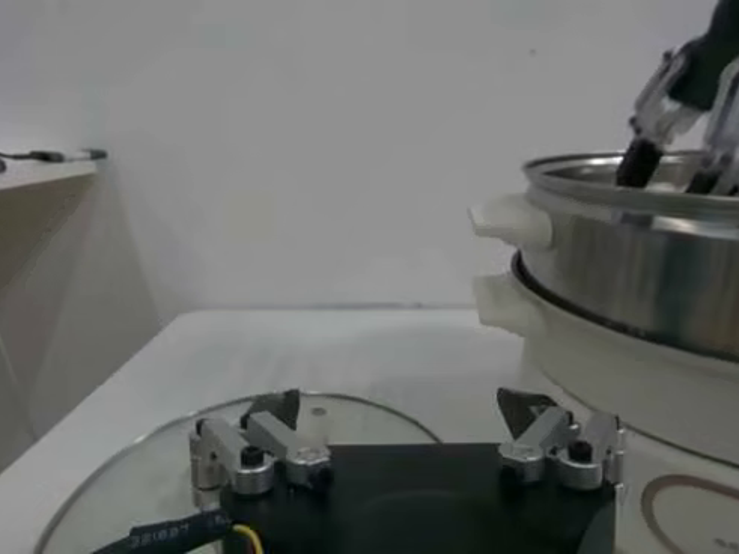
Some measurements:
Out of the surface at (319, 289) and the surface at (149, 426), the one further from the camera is the surface at (319, 289).
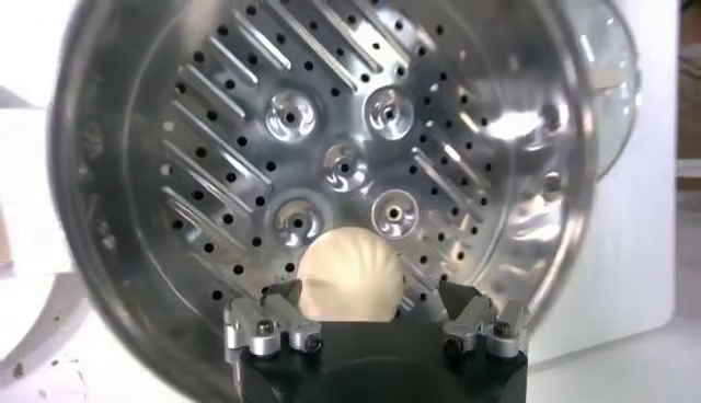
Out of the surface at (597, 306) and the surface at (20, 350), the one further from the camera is the surface at (597, 306).
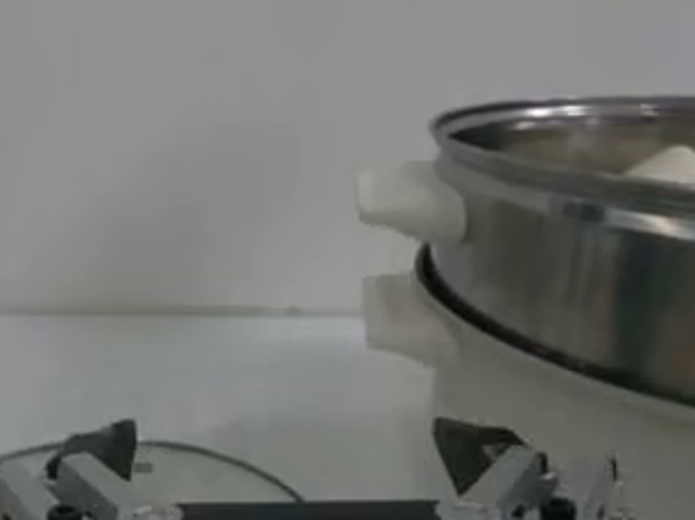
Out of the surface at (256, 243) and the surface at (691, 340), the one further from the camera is the surface at (256, 243).
